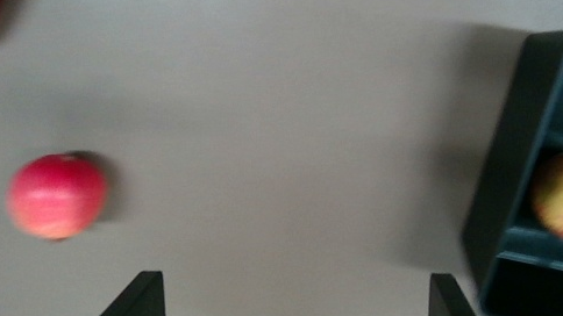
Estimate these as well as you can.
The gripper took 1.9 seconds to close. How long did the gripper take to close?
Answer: The gripper took 1.9 seconds to close.
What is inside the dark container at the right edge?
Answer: A round, yellowish object is inside the dark container.
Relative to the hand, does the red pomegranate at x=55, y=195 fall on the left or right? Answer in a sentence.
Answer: The red pomegranate at x=55, y=195 lies to the gripper's left.
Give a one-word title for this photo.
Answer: Fruit
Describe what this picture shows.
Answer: A round red fruit sits on a pale grey surface, with a dark container holding a yellowish round object at the right edge and two dark gripper tips at the bottom.
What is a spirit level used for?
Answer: A spirit level is used to check whether a surface is perfectly horizontal or vertical.
